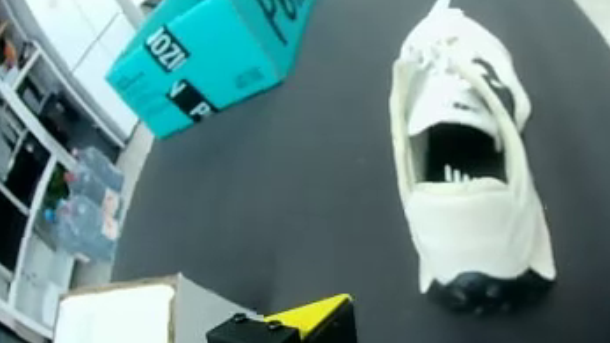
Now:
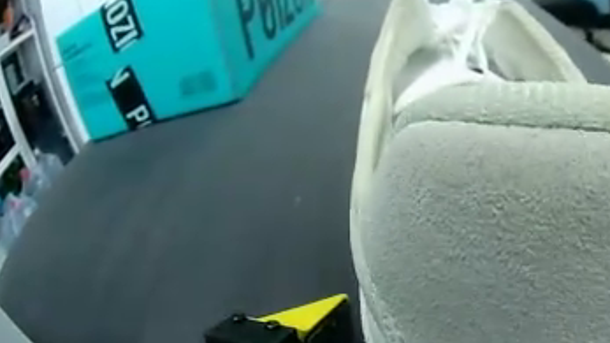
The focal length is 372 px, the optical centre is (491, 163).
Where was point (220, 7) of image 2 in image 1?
[250, 19]
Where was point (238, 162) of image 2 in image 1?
[303, 136]
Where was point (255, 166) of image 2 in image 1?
[317, 137]
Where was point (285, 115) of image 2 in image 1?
[327, 90]
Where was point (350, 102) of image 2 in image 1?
[374, 72]
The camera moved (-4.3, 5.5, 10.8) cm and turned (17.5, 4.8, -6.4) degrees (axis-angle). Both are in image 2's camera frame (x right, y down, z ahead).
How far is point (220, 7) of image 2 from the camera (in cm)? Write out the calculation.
In image 1: (250, 19)
Lens distortion: too large to triangulate
Depth ≈ 27.0 cm
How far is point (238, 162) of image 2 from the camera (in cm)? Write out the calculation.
In image 1: (303, 136)
Lens distortion: too large to triangulate
Depth ≈ 23.2 cm
